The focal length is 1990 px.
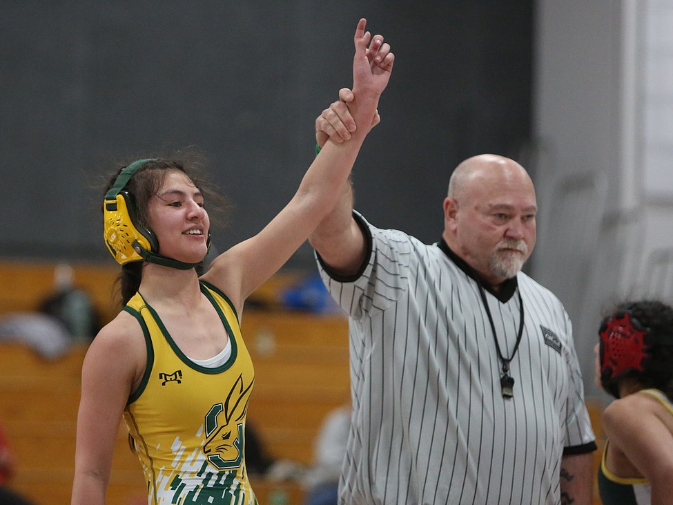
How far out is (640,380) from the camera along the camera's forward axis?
6.30 m

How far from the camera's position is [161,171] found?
16.5ft

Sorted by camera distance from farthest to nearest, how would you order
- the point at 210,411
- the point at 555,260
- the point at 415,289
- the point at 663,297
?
the point at 555,260 → the point at 663,297 → the point at 415,289 → the point at 210,411

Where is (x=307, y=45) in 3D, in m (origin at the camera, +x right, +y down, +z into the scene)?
(-0.31, -2.23, 21.41)

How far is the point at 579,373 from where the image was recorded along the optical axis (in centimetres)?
674

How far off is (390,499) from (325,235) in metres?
0.79

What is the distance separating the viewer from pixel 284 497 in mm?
14166

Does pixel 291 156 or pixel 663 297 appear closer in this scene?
pixel 663 297

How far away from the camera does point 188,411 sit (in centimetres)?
461

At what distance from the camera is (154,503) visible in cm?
467

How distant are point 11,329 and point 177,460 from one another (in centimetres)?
1212

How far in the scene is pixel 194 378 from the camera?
4.66m

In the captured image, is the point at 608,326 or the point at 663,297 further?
the point at 663,297

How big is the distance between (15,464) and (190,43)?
7.19 meters

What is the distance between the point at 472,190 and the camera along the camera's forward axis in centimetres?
639

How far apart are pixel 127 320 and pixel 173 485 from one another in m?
0.40

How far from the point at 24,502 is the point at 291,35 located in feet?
31.1

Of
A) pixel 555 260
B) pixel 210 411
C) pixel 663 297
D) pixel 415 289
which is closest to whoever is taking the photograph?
pixel 210 411

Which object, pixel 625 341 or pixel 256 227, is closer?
pixel 625 341

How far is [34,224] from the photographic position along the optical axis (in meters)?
20.2

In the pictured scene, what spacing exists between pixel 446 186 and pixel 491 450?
16.1m

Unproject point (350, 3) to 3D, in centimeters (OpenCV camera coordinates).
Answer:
(15, -270, 2157)

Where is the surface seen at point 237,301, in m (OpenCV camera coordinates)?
(-0.26, 0.13, 5.23)
